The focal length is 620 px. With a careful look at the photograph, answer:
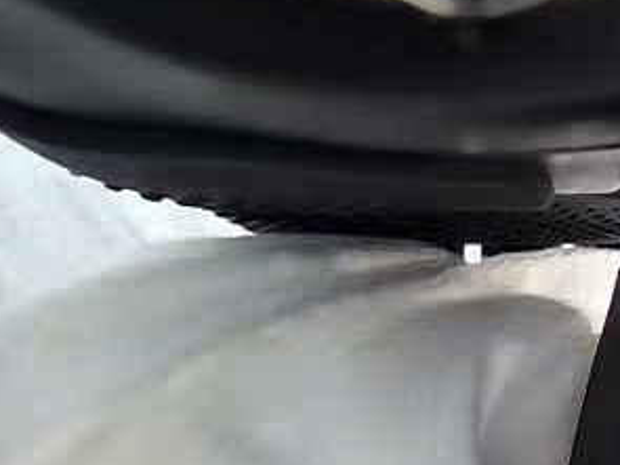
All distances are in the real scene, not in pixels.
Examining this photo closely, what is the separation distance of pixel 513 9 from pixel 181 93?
28 mm

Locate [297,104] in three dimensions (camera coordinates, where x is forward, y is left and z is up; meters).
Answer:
(0.056, 0.001, 0.010)

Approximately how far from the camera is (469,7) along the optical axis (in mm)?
47

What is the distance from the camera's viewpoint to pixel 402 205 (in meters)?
0.08

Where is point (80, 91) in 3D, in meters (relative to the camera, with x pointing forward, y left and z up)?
(0.063, 0.018, 0.011)

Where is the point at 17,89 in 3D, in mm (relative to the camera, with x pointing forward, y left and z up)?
(65, 24, 12)

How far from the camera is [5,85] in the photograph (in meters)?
0.07

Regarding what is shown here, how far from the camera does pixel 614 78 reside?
4.5cm

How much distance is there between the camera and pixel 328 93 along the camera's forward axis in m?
0.05

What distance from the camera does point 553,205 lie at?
0.07m

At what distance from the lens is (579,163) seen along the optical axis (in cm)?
5.6

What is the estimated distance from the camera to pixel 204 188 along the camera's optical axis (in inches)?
2.98

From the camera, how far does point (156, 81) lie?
5.9 centimetres
